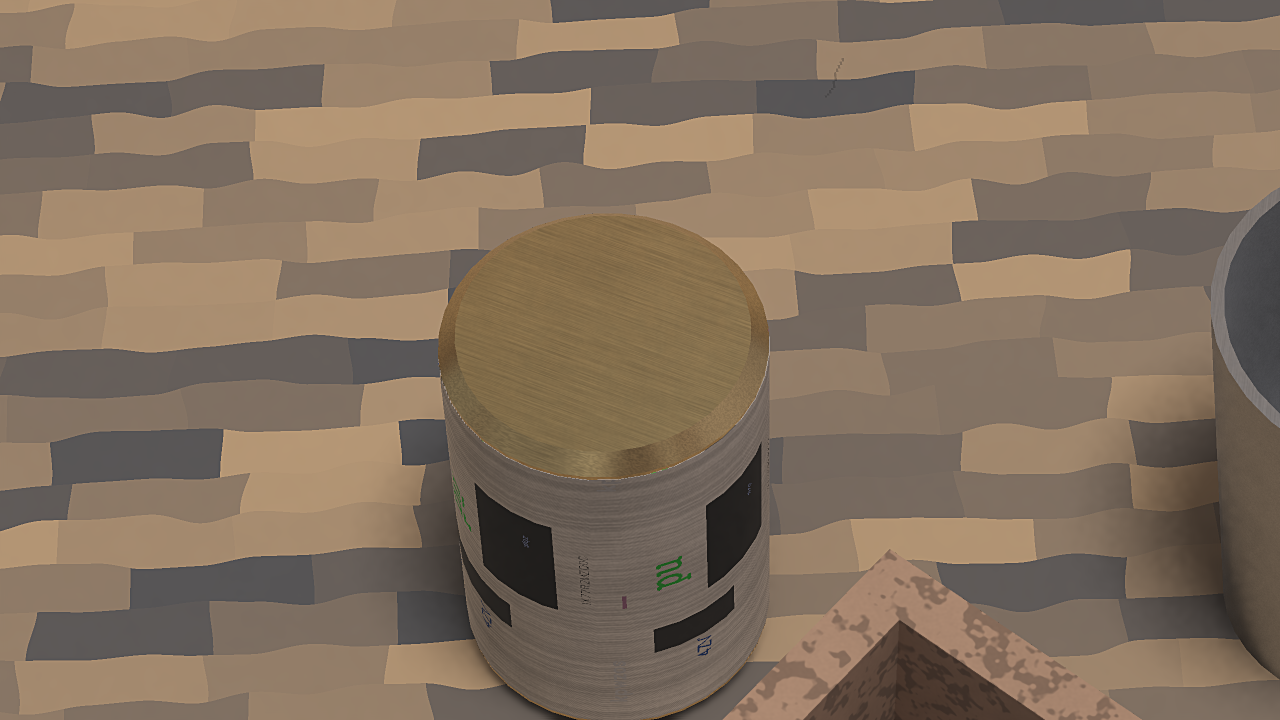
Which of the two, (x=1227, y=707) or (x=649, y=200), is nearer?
(x=1227, y=707)

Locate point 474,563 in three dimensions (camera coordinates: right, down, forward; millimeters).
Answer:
(-39, 47, 870)

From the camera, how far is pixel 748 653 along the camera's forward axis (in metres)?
0.900

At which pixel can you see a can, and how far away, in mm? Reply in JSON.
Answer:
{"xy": [610, 463], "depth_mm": 810}

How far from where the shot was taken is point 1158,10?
1029 millimetres

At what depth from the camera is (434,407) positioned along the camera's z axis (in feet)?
3.132

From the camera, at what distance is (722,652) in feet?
2.903

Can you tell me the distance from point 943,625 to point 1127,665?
0.262 m

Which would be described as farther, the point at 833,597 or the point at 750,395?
the point at 833,597

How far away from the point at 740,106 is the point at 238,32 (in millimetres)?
142

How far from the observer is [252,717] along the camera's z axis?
2.953 ft

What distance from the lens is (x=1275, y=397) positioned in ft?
2.929

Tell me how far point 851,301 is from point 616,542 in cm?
16.3

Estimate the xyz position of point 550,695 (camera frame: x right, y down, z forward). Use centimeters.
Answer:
(-2.1, 8.0, 88.8)

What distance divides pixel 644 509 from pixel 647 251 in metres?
0.061

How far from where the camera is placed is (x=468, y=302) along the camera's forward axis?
835mm

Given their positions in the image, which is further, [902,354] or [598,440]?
[902,354]

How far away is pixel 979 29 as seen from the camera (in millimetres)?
1027
